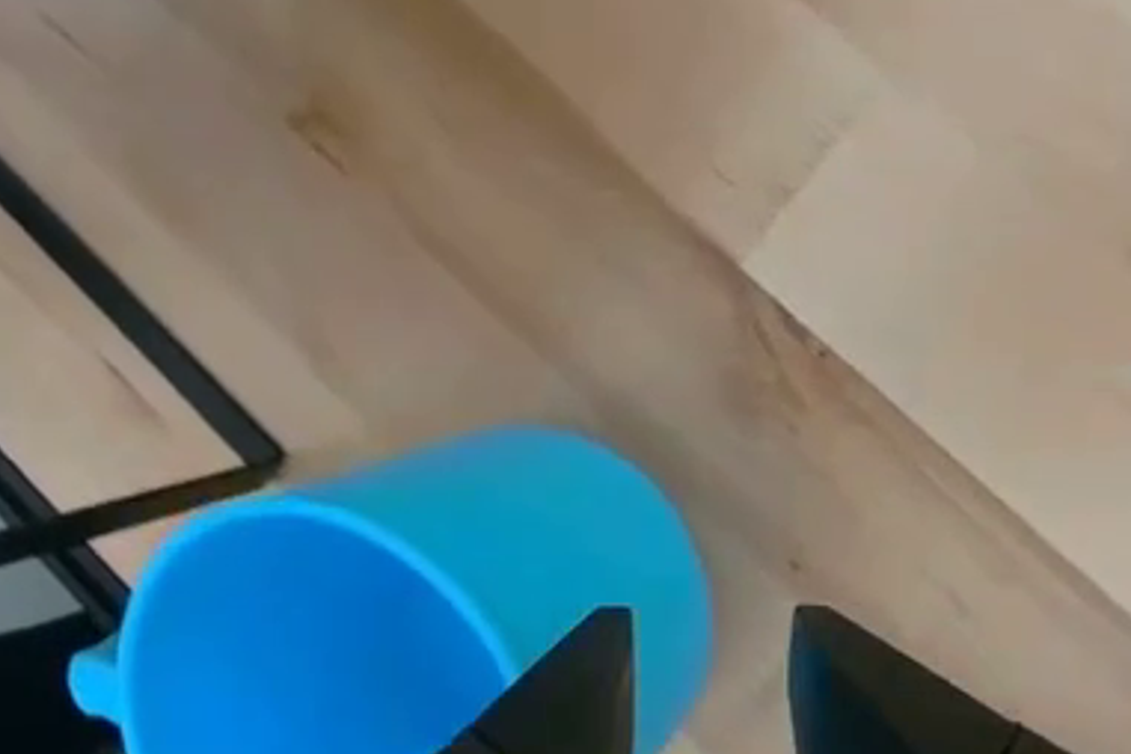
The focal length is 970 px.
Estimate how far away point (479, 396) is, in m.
0.231
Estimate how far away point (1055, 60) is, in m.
0.172
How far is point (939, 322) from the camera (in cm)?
18.9
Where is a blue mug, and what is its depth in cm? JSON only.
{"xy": [405, 651], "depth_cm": 22.6}
